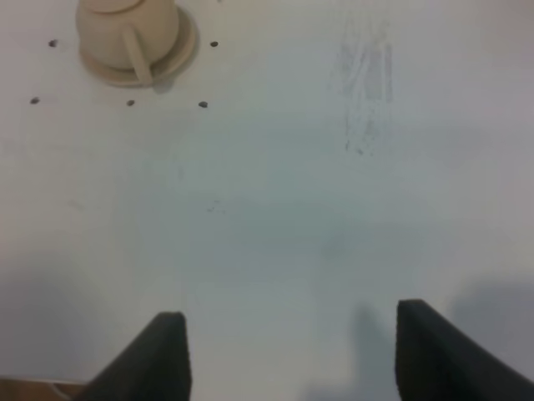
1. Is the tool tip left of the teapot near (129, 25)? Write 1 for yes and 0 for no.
0
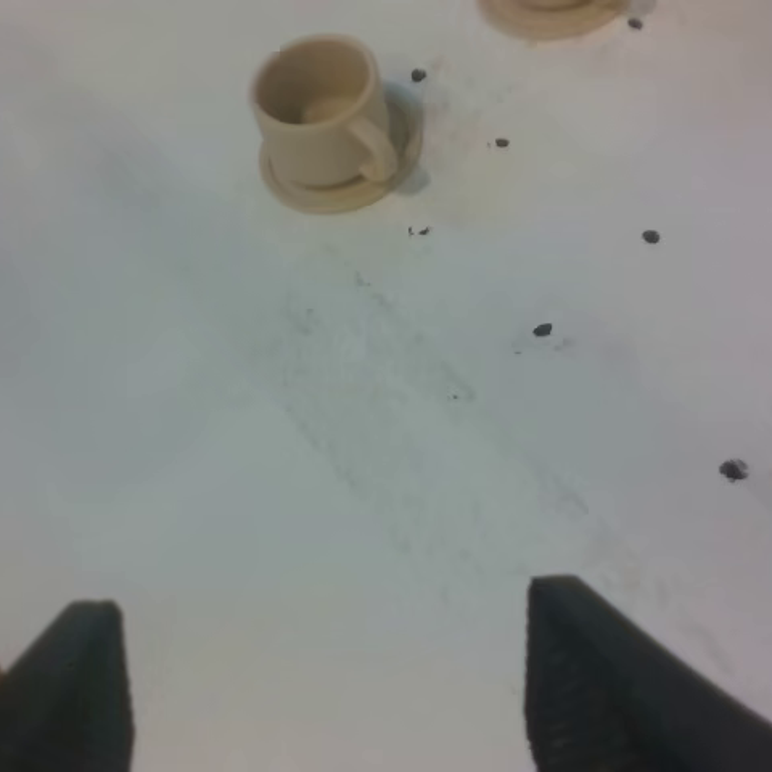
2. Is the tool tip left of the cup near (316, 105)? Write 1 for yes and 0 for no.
1
